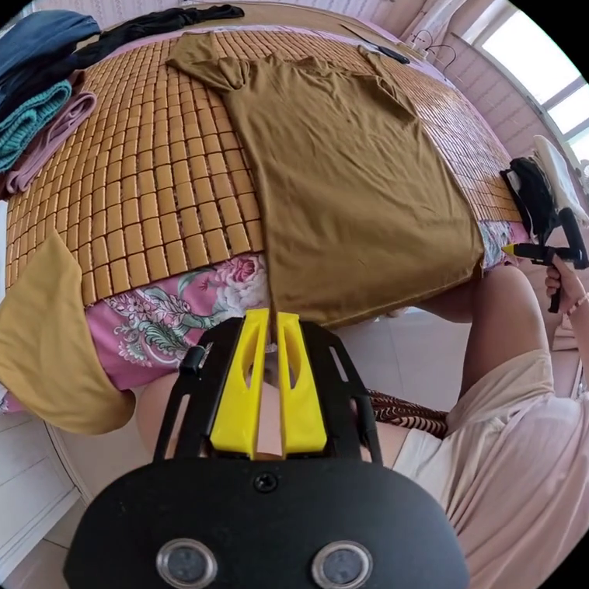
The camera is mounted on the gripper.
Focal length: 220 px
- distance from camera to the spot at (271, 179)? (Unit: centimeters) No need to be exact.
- The spot at (271, 179) sits about 25 centimeters away.
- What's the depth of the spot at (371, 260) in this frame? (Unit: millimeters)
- Roughly 271 millimeters from the viewpoint.
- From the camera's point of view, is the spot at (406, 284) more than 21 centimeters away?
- Yes.
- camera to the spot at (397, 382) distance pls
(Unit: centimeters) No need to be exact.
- 77 centimeters, roughly.
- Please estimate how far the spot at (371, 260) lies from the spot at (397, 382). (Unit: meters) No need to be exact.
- My estimate is 0.70 meters.
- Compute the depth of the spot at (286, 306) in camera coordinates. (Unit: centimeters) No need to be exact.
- Looks like 23 centimeters.
